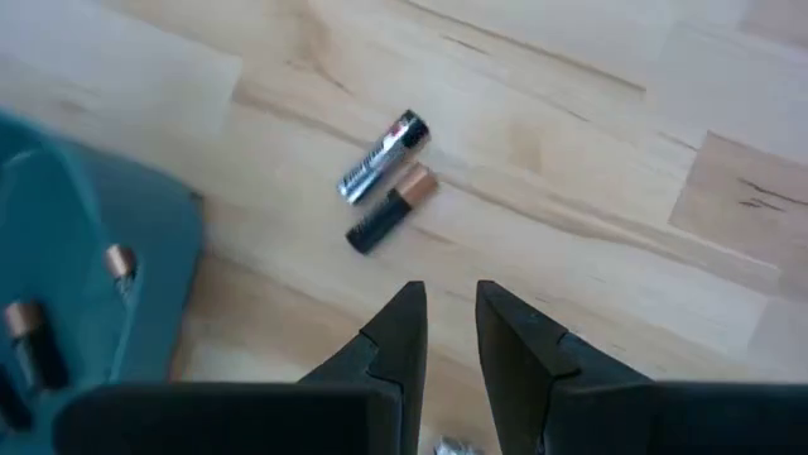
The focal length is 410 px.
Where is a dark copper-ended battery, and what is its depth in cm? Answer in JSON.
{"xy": [41, 360], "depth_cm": 21.2}
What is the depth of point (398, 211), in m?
0.194
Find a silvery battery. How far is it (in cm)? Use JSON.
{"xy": [408, 132], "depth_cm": 19.5}
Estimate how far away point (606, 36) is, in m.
0.183
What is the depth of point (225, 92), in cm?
21.1
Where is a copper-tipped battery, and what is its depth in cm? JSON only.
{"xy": [417, 185], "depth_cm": 19.5}
